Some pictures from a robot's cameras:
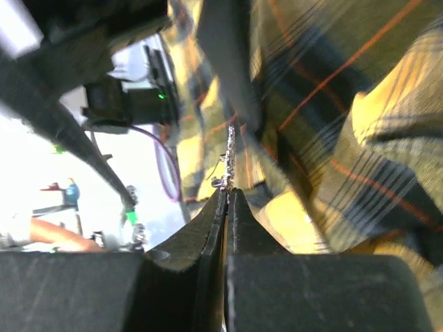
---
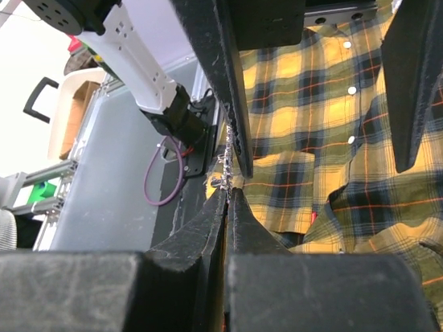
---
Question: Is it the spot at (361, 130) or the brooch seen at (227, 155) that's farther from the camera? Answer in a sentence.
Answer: Checking the spot at (361, 130) against the brooch seen at (227, 155), the farther from the camera turns out to be the spot at (361, 130).

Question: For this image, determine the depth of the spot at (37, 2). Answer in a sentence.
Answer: From the viewpoint of this photo, the spot at (37, 2) is 13.4 inches away.

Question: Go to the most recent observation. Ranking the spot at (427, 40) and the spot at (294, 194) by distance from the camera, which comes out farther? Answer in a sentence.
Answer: Of the spot at (427, 40) and the spot at (294, 194), the camera is farther from the spot at (294, 194).

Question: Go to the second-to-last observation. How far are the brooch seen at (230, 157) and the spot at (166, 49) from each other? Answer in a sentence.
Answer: The Euclidean distance from the brooch seen at (230, 157) to the spot at (166, 49) measures 16.1 inches.

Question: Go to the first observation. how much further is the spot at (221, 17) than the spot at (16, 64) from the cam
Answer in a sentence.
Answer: How much farther the spot at (221, 17) is than the spot at (16, 64) from the camera: 1.5 inches.

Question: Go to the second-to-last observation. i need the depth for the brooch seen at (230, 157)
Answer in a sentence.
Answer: The camera is separated from the brooch seen at (230, 157) by 5.8 inches.

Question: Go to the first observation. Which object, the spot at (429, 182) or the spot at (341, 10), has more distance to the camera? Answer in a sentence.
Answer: As for the spot at (429, 182) and the spot at (341, 10), the farther away is the spot at (341, 10).

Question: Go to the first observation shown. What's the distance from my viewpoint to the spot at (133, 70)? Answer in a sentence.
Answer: From where the picture was taken, the spot at (133, 70) is about 28.1 inches away.

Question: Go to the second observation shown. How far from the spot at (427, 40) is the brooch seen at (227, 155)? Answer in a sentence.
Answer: The brooch seen at (227, 155) and the spot at (427, 40) are 3.7 inches apart.

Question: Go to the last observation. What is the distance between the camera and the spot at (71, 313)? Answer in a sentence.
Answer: The spot at (71, 313) appears at a camera distance of 1.2 inches.

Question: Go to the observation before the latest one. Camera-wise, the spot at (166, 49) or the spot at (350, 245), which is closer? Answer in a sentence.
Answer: From the camera's viewpoint, the closer of the spot at (166, 49) and the spot at (350, 245) is the spot at (350, 245).

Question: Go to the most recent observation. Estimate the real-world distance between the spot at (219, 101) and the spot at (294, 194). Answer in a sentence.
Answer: The distance from the spot at (219, 101) to the spot at (294, 194) is 13.8 inches.

